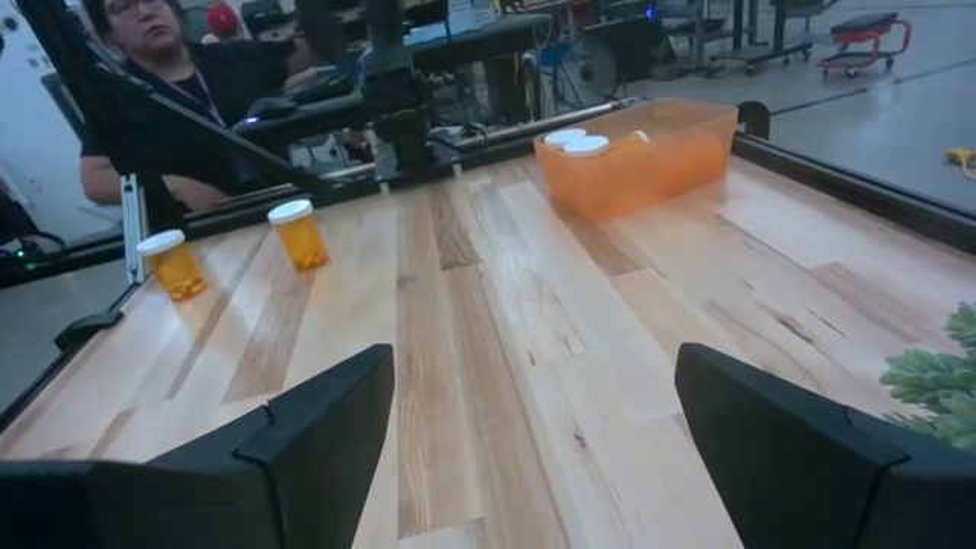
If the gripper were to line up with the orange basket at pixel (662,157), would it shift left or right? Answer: The answer is right.
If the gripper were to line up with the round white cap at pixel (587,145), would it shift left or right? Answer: The answer is right.
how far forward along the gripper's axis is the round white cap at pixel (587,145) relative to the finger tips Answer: It's 41 cm.
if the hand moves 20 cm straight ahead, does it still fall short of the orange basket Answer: yes
